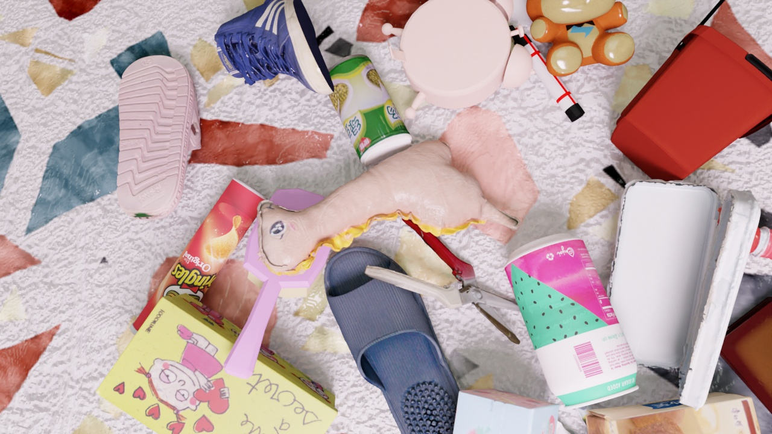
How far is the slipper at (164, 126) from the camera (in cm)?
70.0
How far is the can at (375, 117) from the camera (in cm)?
66.7
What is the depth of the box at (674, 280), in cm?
53.4
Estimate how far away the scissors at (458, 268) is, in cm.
62.3
